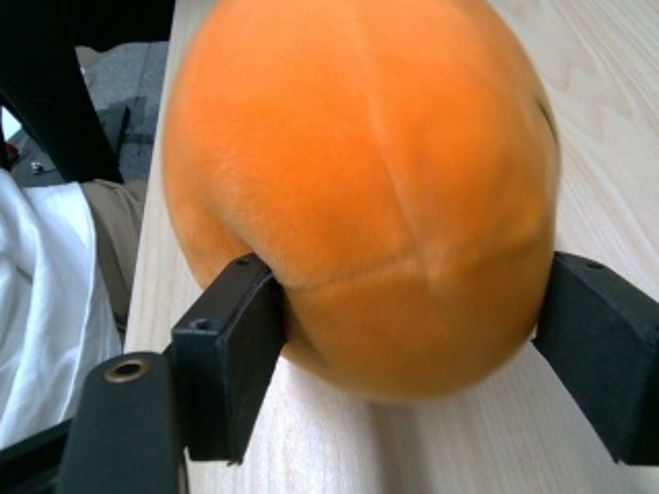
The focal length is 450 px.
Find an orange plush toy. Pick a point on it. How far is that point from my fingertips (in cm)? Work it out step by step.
Where the fingertips would meet: pixel (403, 273), depth ≈ 11.2 cm
Orange plush toy: pixel (361, 159), depth ≈ 7.7 cm
Ahead = object depth - fingertip depth = 7.7 - 11.2 = -3.5 cm
Right of the fingertips ≈ -1.0 cm
Down from the fingertips ≈ -2.2 cm
Total distance = √(ahead² + right² + down²) = √((-3.5)² + (-1.0)² + (-2.2)²) = 4.3 cm
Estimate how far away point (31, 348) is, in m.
0.26
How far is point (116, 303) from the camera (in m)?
0.31
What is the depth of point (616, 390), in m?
0.07
